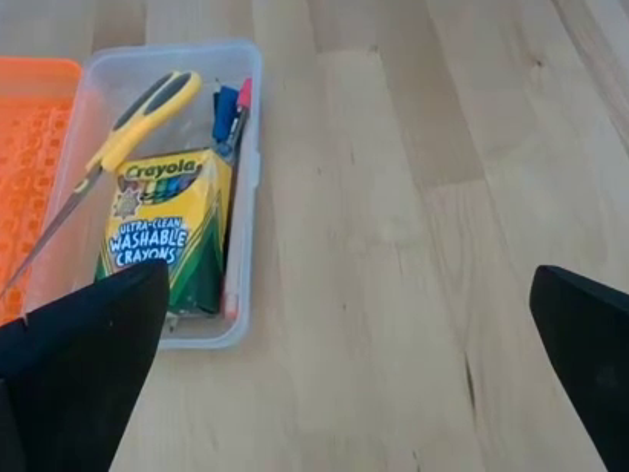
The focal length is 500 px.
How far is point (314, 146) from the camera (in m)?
0.352
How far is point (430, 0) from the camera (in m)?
0.401
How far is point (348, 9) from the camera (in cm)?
40.7
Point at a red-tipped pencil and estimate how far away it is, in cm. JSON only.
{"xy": [242, 91], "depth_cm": 35.6}
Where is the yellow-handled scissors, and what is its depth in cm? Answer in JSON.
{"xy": [141, 111], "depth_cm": 34.7}
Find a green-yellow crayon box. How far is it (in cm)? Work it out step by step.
Location: (161, 229)
Endpoints: (107, 220), (226, 233)
Apparent span = √((226 - 107)² + (233 - 220)²) = 120 px
Actual span ≈ 7.5 cm
Depth = focal length · actual span / apparent span = 500 · 7.5 / 120 = 31.2 cm
